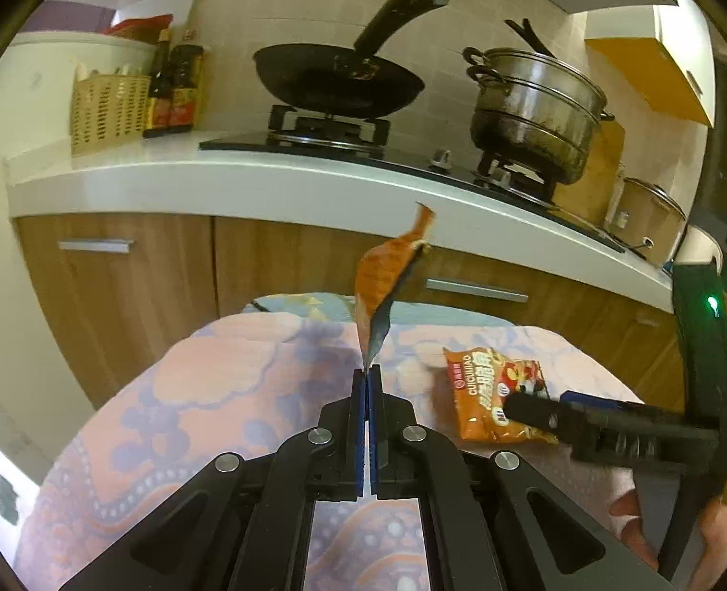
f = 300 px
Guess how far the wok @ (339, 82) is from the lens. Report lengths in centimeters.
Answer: Approximately 33.9 centimeters
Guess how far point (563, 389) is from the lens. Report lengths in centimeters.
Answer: Approximately 21.5 centimeters
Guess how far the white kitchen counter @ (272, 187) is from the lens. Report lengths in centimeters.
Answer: Approximately 23.8 centimeters
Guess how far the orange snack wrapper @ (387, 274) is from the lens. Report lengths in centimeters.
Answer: Approximately 10.8 centimeters
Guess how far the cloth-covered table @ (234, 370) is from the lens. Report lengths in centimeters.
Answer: Approximately 16.8 centimeters
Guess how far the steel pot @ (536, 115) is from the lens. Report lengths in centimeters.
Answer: Approximately 39.8 centimeters
